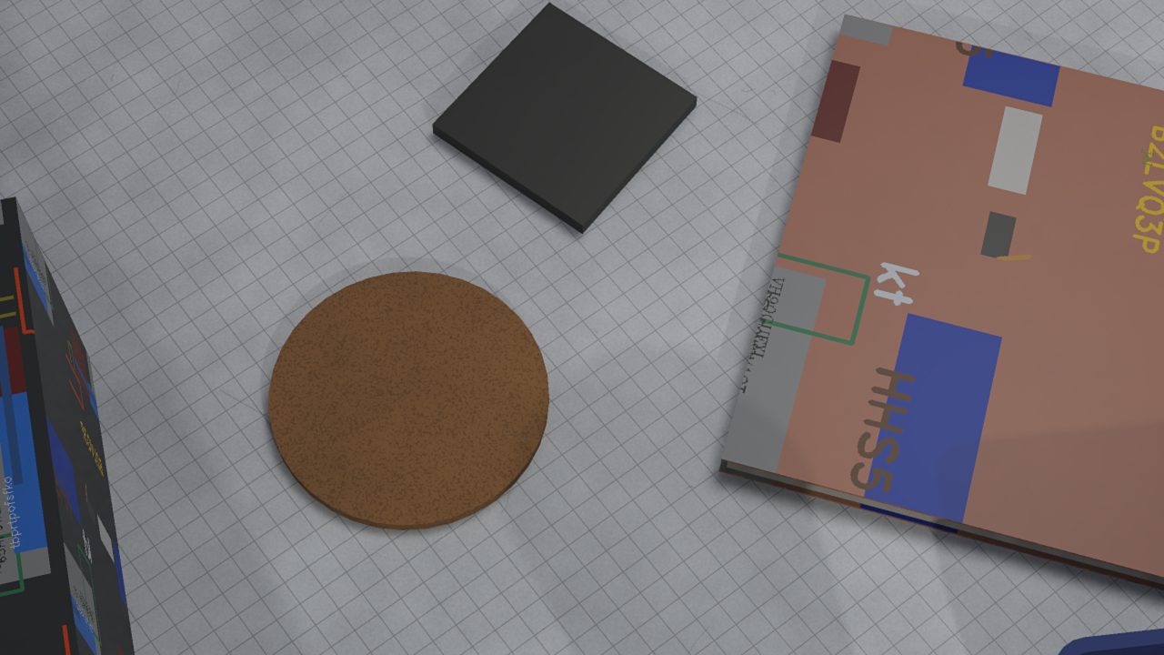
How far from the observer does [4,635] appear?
480 millimetres

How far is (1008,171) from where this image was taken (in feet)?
2.13

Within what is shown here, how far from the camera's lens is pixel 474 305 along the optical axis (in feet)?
2.07

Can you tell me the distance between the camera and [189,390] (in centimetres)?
62.0

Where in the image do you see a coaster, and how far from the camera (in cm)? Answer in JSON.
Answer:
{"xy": [408, 400], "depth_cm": 61.5}

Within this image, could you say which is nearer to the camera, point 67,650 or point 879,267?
point 67,650

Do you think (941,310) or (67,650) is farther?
(941,310)

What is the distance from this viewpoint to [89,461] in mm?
571

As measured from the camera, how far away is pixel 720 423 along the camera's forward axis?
2.025 feet

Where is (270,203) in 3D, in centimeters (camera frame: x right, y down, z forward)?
(-10.1, -4.0, 65.1)

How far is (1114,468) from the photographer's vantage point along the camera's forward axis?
0.60m

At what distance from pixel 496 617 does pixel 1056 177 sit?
0.753ft

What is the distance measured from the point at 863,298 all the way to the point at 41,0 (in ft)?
0.97

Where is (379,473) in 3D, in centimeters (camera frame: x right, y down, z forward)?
(-6.1, 4.4, 60.4)

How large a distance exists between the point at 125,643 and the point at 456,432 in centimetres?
11.6

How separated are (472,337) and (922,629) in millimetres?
163

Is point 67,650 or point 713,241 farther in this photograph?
point 713,241

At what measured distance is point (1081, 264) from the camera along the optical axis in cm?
63.4
